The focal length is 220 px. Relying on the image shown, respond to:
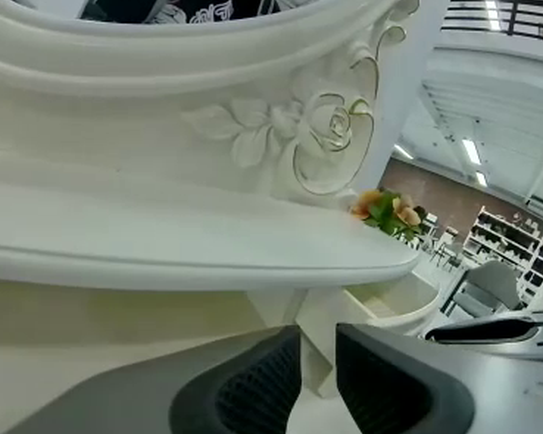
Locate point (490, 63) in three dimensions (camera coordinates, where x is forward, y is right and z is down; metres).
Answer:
(1.245, 2.049, -1.564)

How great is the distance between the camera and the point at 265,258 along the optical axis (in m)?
0.120

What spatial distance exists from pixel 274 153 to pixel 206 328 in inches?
6.68

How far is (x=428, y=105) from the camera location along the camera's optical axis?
2652 mm

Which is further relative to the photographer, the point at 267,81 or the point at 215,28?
the point at 267,81

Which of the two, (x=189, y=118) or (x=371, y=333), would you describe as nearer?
(x=371, y=333)

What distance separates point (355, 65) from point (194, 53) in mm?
165

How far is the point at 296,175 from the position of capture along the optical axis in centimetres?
23.8

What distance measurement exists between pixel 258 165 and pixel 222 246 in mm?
121

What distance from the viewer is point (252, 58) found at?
0.156 meters

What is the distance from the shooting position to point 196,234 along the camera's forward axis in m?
0.121

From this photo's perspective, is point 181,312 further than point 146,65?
Yes

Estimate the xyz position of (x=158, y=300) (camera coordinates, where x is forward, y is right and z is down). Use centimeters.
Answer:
(17.7, -9.6, 6.9)

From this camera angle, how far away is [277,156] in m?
0.223

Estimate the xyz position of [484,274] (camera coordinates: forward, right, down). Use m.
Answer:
(1.206, 1.636, 0.466)

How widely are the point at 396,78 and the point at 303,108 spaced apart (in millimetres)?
226

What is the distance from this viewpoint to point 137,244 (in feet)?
0.309

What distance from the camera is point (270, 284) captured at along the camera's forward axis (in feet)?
0.366

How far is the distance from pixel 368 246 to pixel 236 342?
0.498 feet

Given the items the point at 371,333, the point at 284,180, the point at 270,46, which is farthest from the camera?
the point at 284,180

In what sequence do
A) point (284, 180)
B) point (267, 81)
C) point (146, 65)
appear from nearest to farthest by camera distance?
point (146, 65) < point (267, 81) < point (284, 180)

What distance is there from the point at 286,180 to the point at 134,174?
0.471ft

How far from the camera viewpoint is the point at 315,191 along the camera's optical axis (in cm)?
26.2
